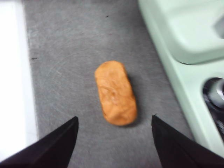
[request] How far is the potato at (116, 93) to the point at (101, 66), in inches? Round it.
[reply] 2in
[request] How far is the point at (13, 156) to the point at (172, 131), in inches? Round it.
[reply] 3in
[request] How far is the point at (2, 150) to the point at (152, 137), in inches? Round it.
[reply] 8in
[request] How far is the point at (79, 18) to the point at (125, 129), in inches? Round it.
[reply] 9in
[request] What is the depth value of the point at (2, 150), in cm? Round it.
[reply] 22cm
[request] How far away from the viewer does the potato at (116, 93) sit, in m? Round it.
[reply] 0.21m
